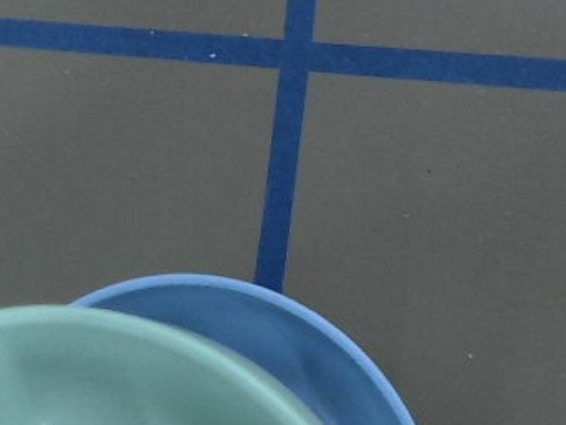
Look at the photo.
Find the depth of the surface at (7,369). About 0.187m.
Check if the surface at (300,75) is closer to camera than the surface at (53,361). No.
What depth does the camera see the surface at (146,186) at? About 0.267m.
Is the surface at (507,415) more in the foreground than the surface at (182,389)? No.
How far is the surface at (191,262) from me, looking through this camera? About 0.263m.
